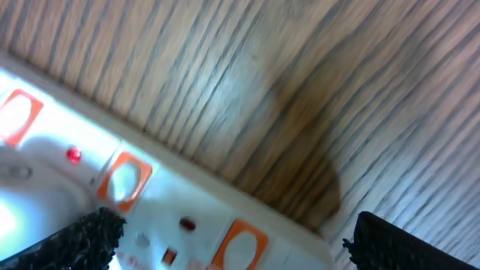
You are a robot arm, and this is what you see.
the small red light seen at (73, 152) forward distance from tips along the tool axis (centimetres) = 1.4
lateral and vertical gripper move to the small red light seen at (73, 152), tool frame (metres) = 0.067 to the left, 0.023 up
